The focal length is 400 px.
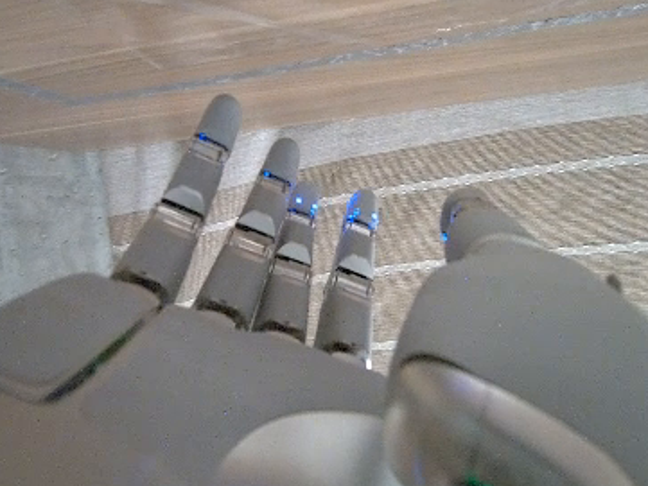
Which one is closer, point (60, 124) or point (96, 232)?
point (60, 124)

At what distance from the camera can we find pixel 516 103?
1.791 ft

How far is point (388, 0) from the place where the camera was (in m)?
0.239

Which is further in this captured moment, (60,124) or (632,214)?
(632,214)

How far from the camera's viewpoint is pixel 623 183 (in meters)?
0.529

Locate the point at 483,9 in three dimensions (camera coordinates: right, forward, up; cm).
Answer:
(10.6, 26.4, 14.3)

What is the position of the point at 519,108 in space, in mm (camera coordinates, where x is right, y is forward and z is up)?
(268, 546, 170)

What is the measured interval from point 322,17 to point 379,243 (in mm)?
380

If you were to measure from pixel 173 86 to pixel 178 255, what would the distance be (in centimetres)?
31.2

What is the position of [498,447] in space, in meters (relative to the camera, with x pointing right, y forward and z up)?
(0.020, 0.047, -0.022)

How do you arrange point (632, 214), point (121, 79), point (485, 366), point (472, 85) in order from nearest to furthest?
point (485, 366), point (121, 79), point (472, 85), point (632, 214)

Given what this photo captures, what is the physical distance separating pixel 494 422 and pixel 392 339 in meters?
0.580

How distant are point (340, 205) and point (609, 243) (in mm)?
369

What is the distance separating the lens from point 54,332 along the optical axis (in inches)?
2.50

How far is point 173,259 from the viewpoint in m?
0.100

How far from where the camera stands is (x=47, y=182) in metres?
0.608

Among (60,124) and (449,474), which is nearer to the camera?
(449,474)

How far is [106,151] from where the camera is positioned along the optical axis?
2.216 ft

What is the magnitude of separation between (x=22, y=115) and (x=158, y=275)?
0.443 metres

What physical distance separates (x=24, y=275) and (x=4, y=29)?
1.442 feet

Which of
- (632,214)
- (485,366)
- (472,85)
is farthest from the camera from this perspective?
(632,214)

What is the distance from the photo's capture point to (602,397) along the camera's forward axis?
48 millimetres

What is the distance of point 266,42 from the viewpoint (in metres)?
0.285
